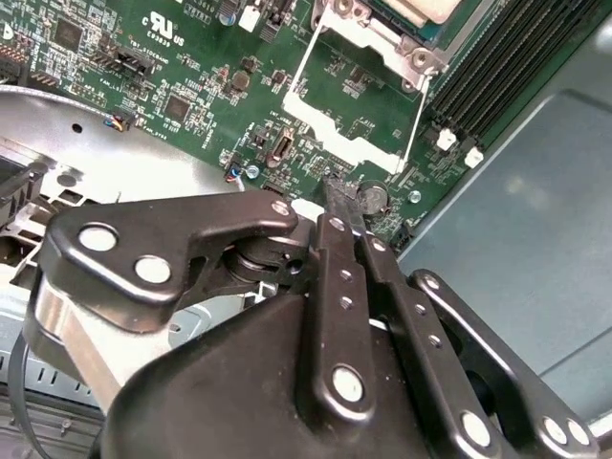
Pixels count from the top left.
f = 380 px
Ranking the point at (415, 93) and the point at (415, 400) by distance from the camera, which comes out farther? Answer: The farther one is the point at (415, 93).
Which object, the point at (108, 76) or the point at (523, 414), has more distance to the camera? Answer: That's the point at (108, 76).
Estimate how far from the lens the point at (353, 124) is. A rough figure will do. Answer: It's roughly 0.21 m from the lens.
I need the actual distance from the point at (415, 93) to the point at (353, 124), not the on-screen one. A rough figure will do. Answer: Close to 0.04 m.
Estimate depth: the point at (79, 290). A rough figure will do. Answer: Looks like 0.07 m.
